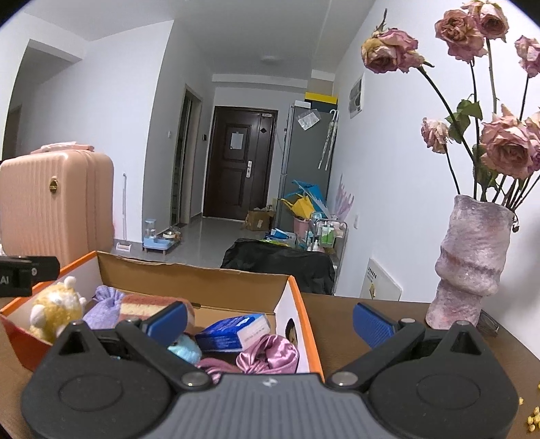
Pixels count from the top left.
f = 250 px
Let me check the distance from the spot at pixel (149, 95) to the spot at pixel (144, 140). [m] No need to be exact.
0.5m.
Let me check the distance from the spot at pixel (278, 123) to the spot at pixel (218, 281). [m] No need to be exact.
4.5m.
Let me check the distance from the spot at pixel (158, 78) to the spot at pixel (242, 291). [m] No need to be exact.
2.8m.
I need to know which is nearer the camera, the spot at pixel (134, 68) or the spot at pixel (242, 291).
The spot at pixel (242, 291).
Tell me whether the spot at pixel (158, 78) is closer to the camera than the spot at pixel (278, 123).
Yep.
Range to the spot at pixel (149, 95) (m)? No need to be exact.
2.3m.
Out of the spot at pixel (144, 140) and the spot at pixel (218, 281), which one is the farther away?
The spot at pixel (144, 140).
